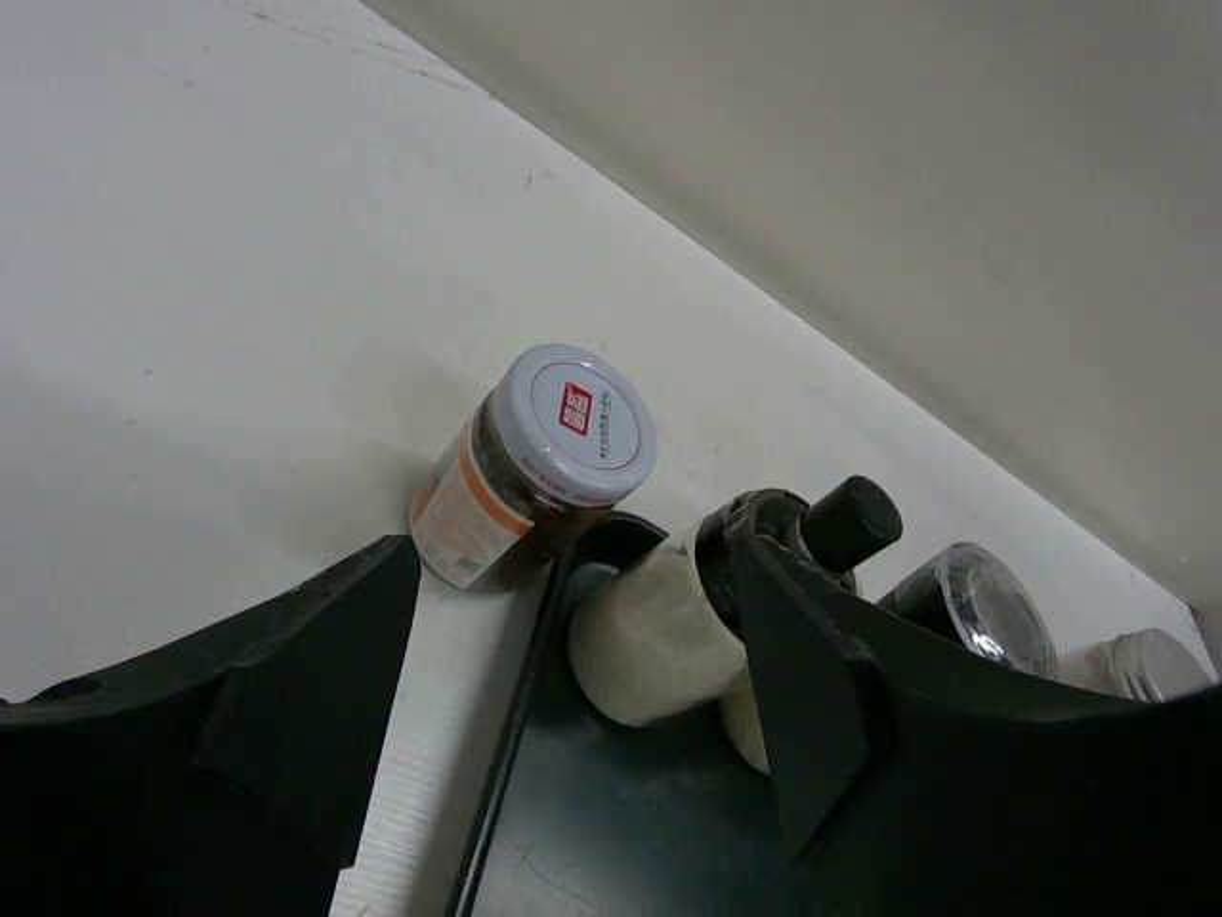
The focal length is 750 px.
Q1. Give me the width of the white-capped jar at x=558, y=444, please. Roughly is fine.
A1. 6 cm

Q2. How far are the tray at x=604, y=820 and the red logo at x=575, y=409 from each other? Roughly is fine.
A2. 16 cm

Q3. How much distance separates the camera from the white-capped jar at x=558, y=444? Roughly is fine.
A3. 24 cm

Q4. How long is the white-capped jar at x=558, y=444 physically? Roughly is fine.
A4. 11 cm

Q5. Looking at this photo, what's the depth of the red logo at x=575, y=409? Roughly is fine.
A5. 26 cm

